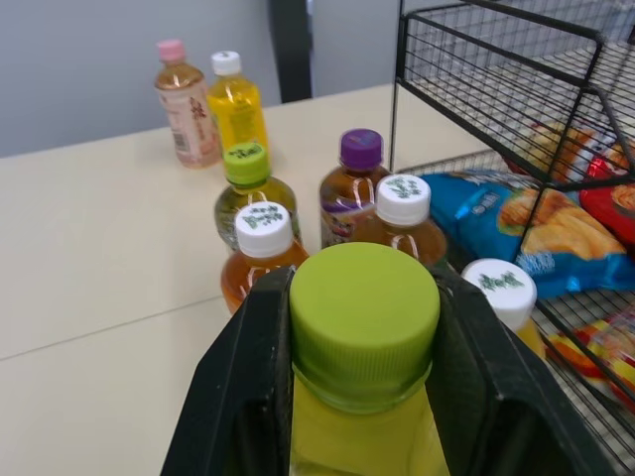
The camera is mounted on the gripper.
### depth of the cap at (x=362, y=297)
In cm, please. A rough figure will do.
Roughly 8 cm from the viewpoint.

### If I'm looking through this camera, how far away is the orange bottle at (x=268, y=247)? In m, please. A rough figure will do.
Estimated at 0.21 m.

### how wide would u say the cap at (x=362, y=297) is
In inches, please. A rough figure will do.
1 in wide.

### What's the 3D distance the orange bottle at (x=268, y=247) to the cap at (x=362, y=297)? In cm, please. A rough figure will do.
Just about 13 cm.

